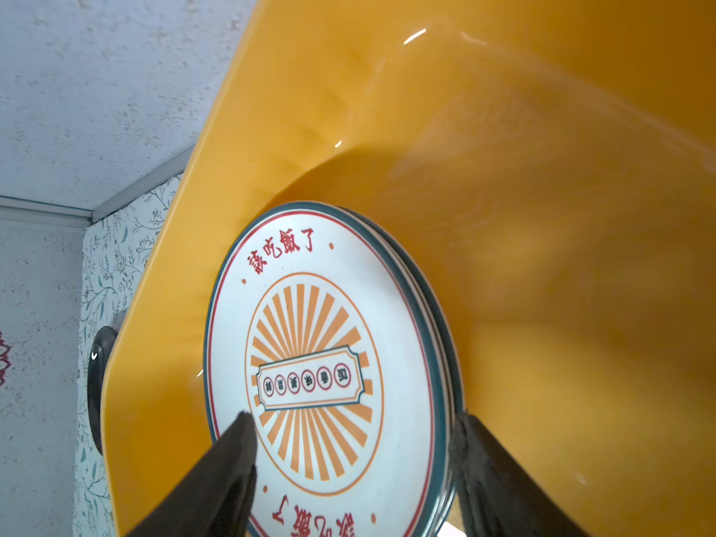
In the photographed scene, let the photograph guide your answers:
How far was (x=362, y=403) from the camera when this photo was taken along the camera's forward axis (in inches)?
5.79

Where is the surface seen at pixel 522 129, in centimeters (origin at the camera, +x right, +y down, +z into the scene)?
(6.8, -5.4, 12.2)

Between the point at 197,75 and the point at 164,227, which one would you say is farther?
the point at 197,75

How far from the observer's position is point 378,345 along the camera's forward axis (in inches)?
5.56

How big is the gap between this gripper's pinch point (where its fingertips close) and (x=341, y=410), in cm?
6.3

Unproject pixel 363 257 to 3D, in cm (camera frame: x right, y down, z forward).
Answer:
(0.3, -0.5, 14.0)

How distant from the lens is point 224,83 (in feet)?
0.46

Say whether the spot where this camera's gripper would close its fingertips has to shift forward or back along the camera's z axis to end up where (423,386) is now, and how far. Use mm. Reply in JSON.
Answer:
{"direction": "forward", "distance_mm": 22}

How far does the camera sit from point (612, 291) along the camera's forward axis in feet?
0.35

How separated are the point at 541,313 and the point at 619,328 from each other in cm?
2.4

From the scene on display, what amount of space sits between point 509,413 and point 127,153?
0.47 m

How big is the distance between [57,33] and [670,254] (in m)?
0.37

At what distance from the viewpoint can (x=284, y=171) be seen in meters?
0.18

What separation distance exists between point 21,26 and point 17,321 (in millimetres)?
541

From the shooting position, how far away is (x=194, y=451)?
0.24 m

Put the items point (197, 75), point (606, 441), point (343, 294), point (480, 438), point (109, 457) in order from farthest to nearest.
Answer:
point (197, 75)
point (109, 457)
point (343, 294)
point (606, 441)
point (480, 438)

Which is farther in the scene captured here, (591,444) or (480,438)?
(591,444)

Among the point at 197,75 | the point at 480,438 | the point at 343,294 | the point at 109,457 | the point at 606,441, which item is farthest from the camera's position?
the point at 197,75

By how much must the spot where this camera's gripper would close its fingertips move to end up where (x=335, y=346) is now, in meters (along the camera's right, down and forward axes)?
(-0.011, -0.010, 0.063)

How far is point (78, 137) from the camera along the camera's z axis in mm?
335

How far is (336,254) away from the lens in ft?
0.51

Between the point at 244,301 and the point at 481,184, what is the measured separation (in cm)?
16.2

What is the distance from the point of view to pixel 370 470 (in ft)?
0.46

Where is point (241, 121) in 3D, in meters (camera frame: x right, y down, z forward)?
(-0.059, -0.069, 0.150)

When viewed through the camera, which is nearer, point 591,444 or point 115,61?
point 591,444

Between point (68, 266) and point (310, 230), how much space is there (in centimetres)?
67.9

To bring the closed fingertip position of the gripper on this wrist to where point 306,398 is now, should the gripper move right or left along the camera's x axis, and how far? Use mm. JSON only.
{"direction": "left", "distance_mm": 28}
